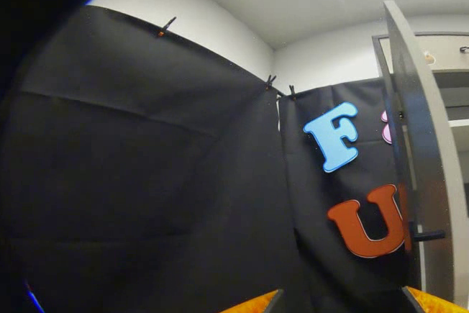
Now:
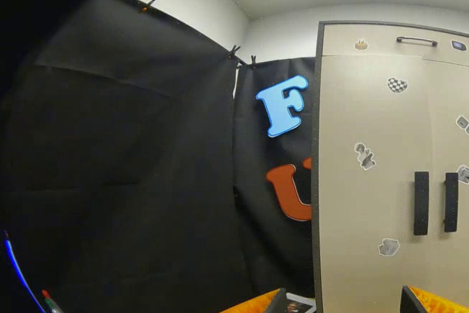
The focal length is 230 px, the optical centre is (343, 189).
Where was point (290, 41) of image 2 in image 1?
[324, 67]
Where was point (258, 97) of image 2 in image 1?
[306, 130]
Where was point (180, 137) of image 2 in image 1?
[228, 178]
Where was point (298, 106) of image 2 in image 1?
[352, 135]
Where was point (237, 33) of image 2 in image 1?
[265, 63]
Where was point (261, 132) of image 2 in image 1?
[315, 167]
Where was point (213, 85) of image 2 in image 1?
[255, 119]
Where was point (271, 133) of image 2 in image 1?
[327, 168]
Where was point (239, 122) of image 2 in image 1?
[289, 159]
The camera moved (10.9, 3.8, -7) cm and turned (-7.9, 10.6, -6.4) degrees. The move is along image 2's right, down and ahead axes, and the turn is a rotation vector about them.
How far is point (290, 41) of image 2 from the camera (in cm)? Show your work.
Match in image 1: (324, 67)
Lens distortion: too large to triangulate
Estimated depth ~ 133.2 cm
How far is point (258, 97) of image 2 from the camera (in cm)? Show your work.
Match in image 1: (306, 130)
Lens distortion: too large to triangulate
Estimated depth ~ 99.2 cm
